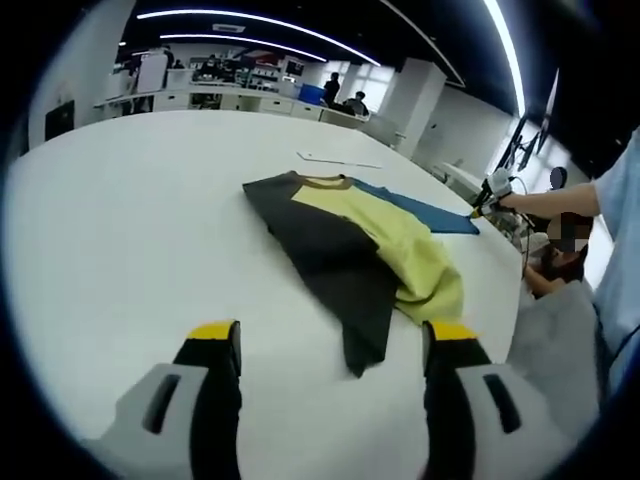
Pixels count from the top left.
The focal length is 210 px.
Prompt: Could you estimate how far the garment near (359, 250) is from the camera?
Response: roughly 22.4 cm

Prompt: i need the depth for the surface at (478, 94)
Response: roughly 325.0 cm

Prompt: distance from camera to the surface at (305, 146)?
Response: roughly 57.6 cm

Prompt: Do you think the surface at (451, 110) or the surface at (236, 182) is closer to the camera?
Response: the surface at (236, 182)

Prompt: The surface at (216, 270) is less than 30 cm from camera, true?
Response: yes

